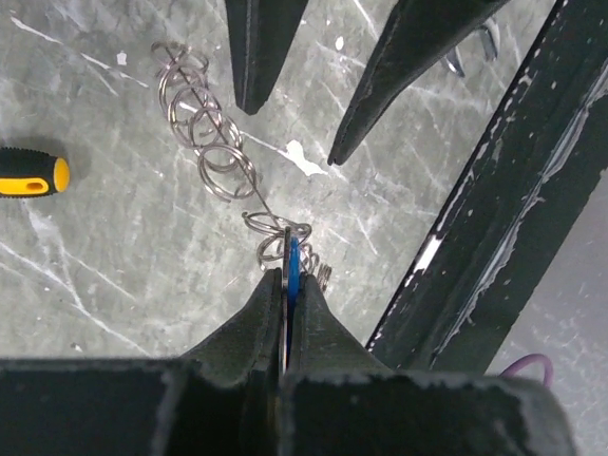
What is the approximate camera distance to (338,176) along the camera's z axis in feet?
1.113

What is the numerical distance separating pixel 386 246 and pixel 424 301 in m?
0.063

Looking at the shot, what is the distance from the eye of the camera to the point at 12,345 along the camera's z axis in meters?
0.324

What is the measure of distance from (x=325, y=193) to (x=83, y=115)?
0.170 m

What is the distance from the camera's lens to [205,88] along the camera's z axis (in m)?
0.303

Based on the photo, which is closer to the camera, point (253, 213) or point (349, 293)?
point (253, 213)

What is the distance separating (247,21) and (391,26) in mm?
37

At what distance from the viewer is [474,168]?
0.359m

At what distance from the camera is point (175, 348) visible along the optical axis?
1.150 feet

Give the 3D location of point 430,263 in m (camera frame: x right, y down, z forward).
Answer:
(0.105, 0.029, 0.376)

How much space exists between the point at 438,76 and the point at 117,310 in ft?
0.953

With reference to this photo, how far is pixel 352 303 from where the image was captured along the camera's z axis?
1.220ft

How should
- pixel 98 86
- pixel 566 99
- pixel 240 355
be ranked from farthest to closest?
pixel 566 99
pixel 98 86
pixel 240 355

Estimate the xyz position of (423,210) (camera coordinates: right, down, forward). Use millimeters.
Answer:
(96, -14, 361)

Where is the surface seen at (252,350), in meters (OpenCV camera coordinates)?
(-0.009, 0.023, 0.084)

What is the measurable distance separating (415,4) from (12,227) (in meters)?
0.304

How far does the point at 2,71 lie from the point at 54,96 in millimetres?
31

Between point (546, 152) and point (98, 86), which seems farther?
point (546, 152)

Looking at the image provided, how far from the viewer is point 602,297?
1.381 ft

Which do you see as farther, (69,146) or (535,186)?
(535,186)

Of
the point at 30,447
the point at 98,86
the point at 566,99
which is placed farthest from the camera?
the point at 566,99

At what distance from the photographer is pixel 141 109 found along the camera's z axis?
298 millimetres

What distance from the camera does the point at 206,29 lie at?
29.3 cm
